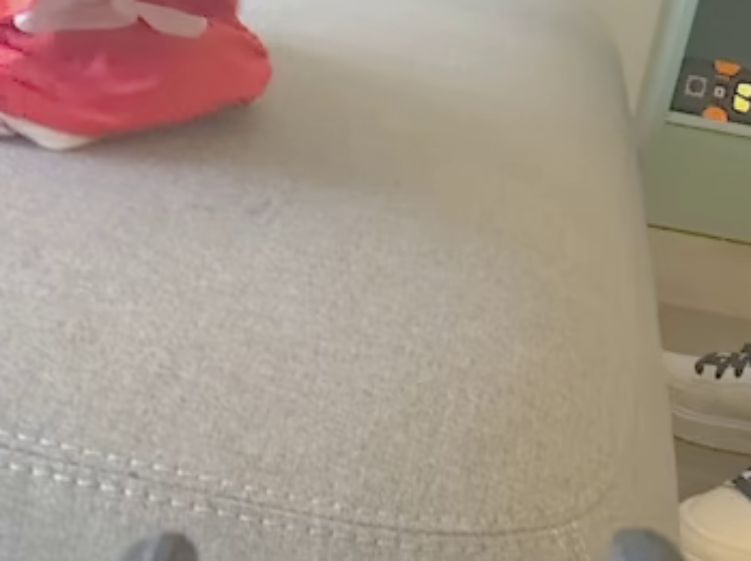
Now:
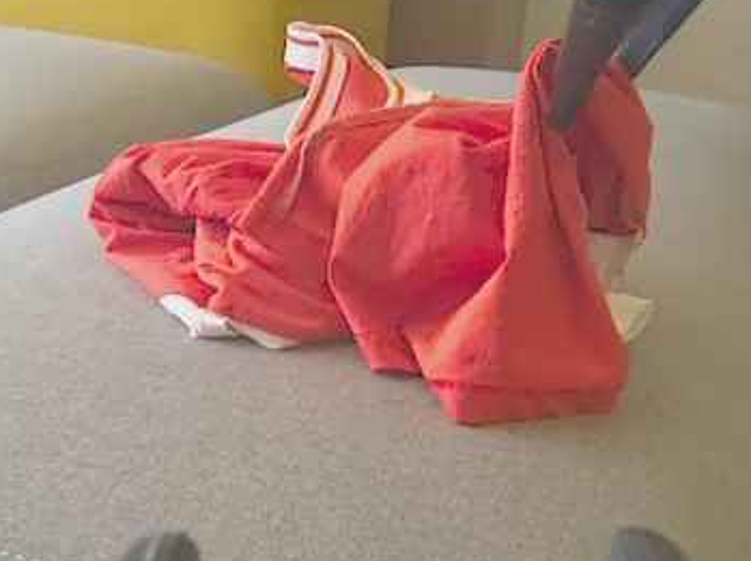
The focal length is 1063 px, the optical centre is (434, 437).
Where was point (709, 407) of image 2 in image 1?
[548, 227]
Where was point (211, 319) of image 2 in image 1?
out of view
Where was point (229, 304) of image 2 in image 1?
out of view
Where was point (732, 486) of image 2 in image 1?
[578, 303]
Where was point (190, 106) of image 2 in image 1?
out of view
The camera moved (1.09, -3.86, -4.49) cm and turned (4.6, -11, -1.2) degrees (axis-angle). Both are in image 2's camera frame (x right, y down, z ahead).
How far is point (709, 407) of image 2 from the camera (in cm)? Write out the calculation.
In image 1: (548, 227)
Lens distortion: small
Corrected for the turn = (548, 227) rotated by (-4.6, 11, 1.2) degrees = (762, 313)
Parallax in y = 313 - 407 = -94 px
Pixels from centre = 313 - 437 = -124 px
Depth = (focal length * move down - pixels from centre * move ahead) / parallax = (1063 * (-3.86) - (-124) * (-4.49)) / (-94) = (-4103.18 - 556.76) / (-94) = -4659.94 / (-94) = 49.6 cm
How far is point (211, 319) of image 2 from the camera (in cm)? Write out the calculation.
In image 1: out of view, so can't triangulate
Depth by eye ≈ 47.9 cm
